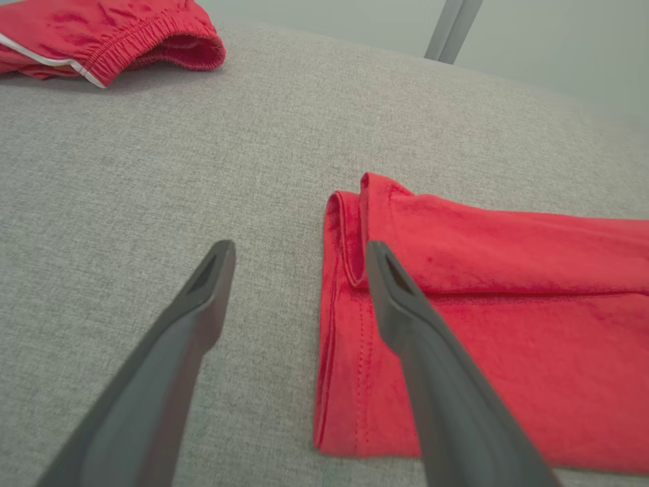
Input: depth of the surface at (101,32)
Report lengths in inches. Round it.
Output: Its depth is about 8 in.
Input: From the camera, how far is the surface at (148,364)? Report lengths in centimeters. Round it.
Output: I'd estimate 6 cm.
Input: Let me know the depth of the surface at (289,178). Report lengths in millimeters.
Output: Around 192 mm.
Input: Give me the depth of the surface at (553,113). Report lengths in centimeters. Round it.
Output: Looks like 34 cm.
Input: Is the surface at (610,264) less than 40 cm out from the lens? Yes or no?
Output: yes
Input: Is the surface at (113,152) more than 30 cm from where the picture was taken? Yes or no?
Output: no
